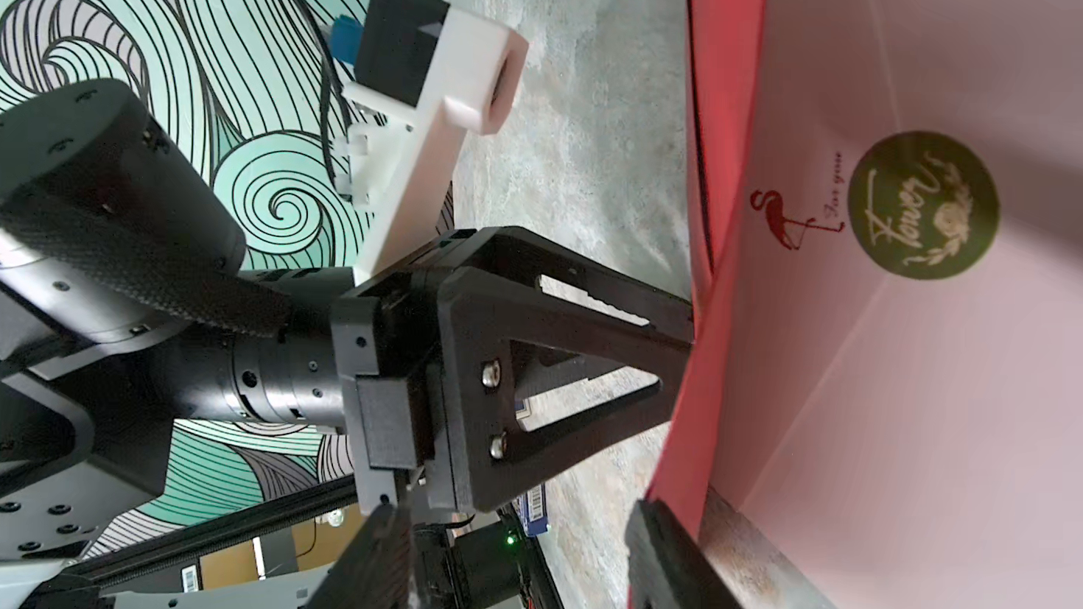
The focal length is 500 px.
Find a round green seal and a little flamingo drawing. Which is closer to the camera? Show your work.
Round green seal: at (921, 203), depth ≈ 10.7 cm
Little flamingo drawing: at (764, 200), depth ≈ 14.7 cm
Depths: 10.7 < 14.7
Answer: round green seal
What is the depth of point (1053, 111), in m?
0.085
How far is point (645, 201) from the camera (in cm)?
20.5
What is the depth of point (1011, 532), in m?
0.099
